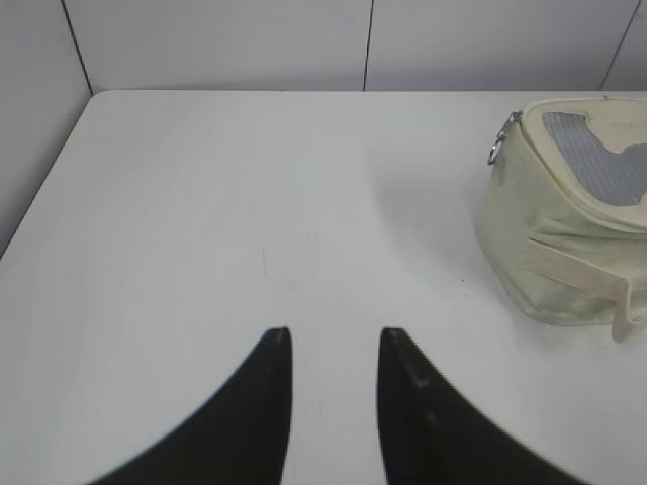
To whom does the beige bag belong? The owner of the beige bag cannot be determined from the photo.
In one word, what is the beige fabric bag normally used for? Storage
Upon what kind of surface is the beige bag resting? The beige bag is resting on a smooth, white, flat surface.
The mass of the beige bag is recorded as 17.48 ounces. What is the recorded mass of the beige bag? 17.48 ounces
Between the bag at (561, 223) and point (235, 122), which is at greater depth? Comparing the bag at (561, 223) with point (235, 122), the object at greater depth is point (235, 122).
